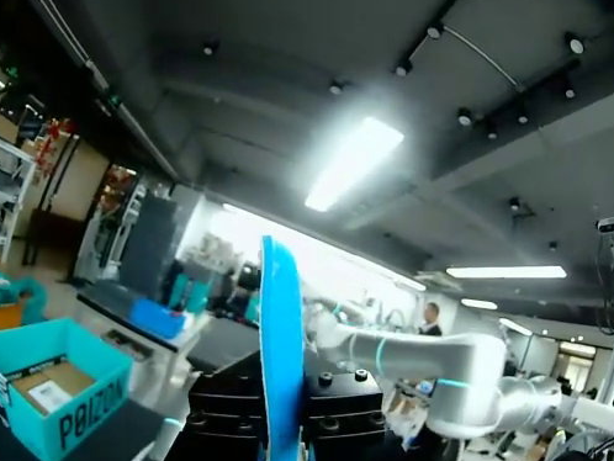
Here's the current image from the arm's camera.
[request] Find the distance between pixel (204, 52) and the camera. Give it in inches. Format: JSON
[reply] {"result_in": 83.3}
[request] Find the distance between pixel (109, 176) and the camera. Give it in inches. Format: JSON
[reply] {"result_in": 150.1}
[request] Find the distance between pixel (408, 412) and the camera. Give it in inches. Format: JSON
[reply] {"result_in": 77.8}
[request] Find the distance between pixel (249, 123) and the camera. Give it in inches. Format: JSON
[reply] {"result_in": 126.5}
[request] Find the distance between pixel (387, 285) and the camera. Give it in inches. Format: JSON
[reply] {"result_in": 210.8}
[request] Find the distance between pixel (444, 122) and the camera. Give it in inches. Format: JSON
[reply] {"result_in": 78.4}
